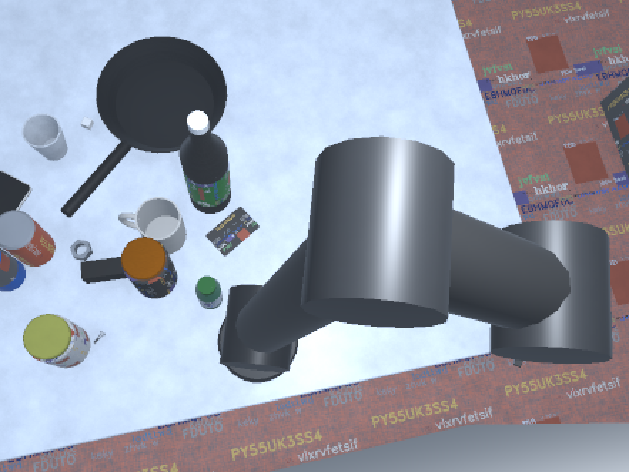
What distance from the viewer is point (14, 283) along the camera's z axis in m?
1.088

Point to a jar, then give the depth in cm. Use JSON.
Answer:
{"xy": [149, 267], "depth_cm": 99.7}

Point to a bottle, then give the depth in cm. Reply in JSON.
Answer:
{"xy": [206, 166], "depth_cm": 99.0}

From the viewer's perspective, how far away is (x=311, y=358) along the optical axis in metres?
1.126

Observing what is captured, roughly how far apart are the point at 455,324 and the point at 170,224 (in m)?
0.546

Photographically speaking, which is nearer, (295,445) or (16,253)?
(16,253)

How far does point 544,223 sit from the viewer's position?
0.583 meters

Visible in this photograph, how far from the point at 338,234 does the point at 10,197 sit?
91.2cm

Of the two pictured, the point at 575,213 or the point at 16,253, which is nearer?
the point at 16,253

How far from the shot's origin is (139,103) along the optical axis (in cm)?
122.8

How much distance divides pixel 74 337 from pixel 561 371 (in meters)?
1.387

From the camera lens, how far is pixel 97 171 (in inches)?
44.28

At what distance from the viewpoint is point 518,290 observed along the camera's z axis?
0.519 m

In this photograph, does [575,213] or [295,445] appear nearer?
[295,445]

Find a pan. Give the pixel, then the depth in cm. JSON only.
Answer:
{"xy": [153, 100], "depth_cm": 123.3}

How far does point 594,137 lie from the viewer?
207.0cm

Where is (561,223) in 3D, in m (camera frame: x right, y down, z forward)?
(0.218, -0.011, 0.578)

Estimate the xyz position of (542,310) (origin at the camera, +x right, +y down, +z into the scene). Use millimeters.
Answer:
(191, 62, 547)

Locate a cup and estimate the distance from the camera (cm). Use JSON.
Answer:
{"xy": [43, 134], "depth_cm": 117.1}

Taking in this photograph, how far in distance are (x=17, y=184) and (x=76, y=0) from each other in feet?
1.314

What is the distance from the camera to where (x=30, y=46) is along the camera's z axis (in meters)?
1.245
